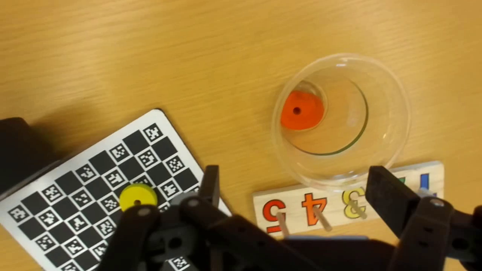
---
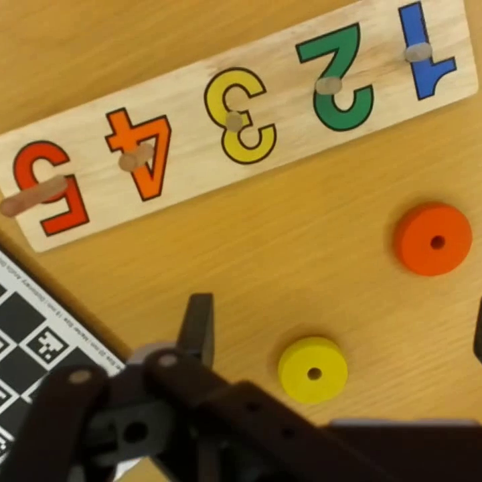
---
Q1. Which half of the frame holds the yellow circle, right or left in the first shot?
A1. left

